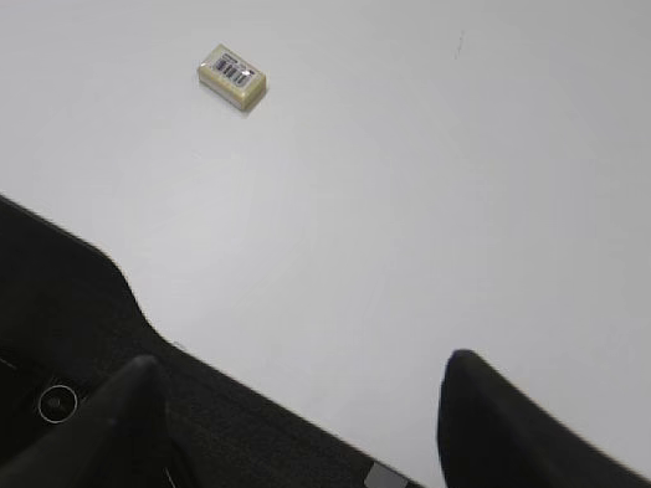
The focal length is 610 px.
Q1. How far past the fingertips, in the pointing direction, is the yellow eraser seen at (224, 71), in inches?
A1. About 9.6 in, forward only.

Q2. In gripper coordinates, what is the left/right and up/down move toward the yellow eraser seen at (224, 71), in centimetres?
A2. Go 4.0 cm left and 3.7 cm up.

